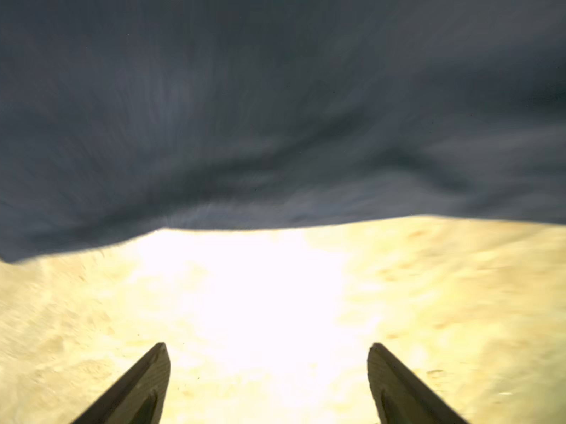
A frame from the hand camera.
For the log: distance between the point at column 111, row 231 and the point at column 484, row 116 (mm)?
231 millimeters
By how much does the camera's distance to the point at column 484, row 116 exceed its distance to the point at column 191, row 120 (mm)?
25 millimeters
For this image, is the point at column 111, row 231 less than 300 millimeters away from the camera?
Yes
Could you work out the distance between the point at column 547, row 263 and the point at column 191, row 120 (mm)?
287 millimeters
